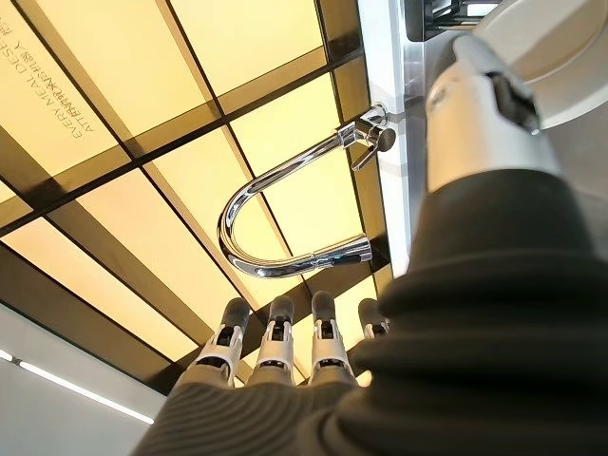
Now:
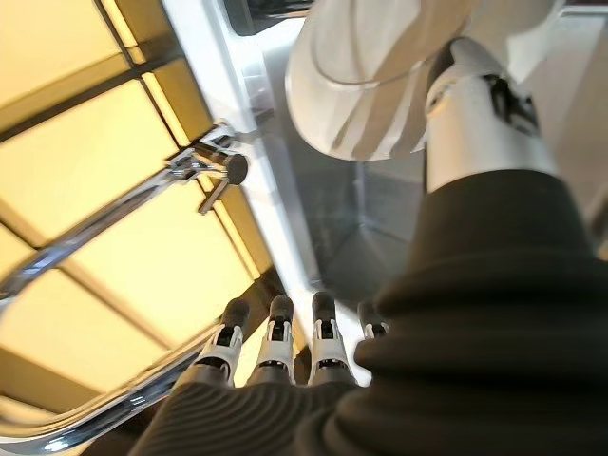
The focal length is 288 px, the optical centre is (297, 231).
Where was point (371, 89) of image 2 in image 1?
hidden
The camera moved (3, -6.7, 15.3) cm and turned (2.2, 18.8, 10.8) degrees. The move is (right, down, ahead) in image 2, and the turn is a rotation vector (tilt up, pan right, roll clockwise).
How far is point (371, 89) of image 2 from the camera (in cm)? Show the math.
In image 1: hidden, so can't triangulate
Depth ≈ 19.1 cm
